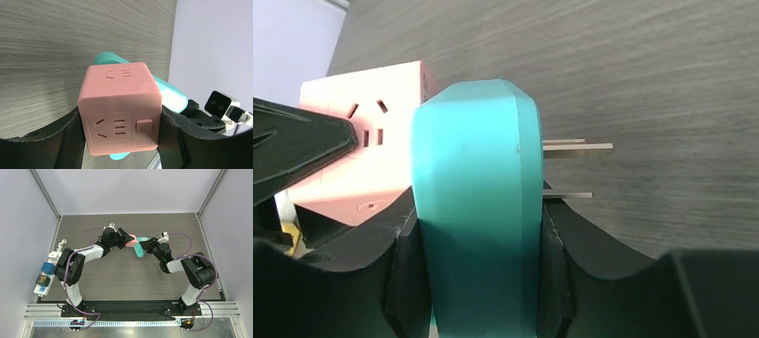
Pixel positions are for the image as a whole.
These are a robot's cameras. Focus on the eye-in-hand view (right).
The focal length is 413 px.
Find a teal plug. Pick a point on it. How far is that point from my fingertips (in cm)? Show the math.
Where the fingertips would meet: at (484, 188), depth ~ 14.9 cm
Teal plug: at (470, 234), depth ~ 9.9 cm
Ahead = object depth - fingertip depth = 9.9 - 14.9 = -5.0 cm
Right of the fingertips ~ -0.2 cm
Down from the fingertips ~ 0.5 cm
Distance = sqrt(ahead**2 + right**2 + down**2) = sqrt((-5.0)**2 + (-0.2)**2 + 0.5**2) = 5.0 cm
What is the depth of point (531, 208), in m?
0.096
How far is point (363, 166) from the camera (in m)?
0.163
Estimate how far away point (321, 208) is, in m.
0.171
